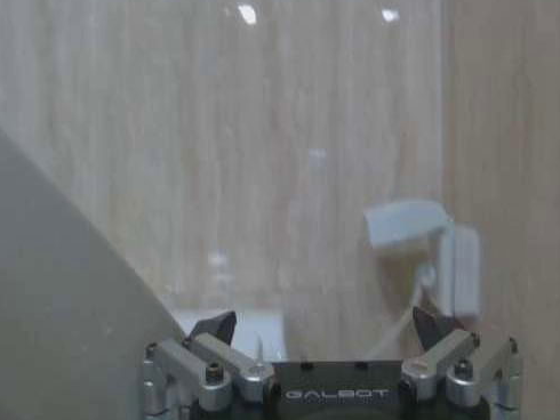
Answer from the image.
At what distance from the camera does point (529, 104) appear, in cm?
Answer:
35.4
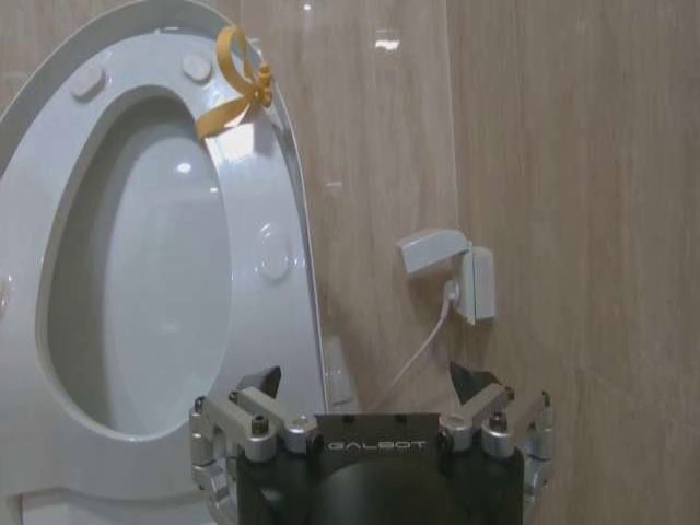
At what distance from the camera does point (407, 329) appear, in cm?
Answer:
64.0
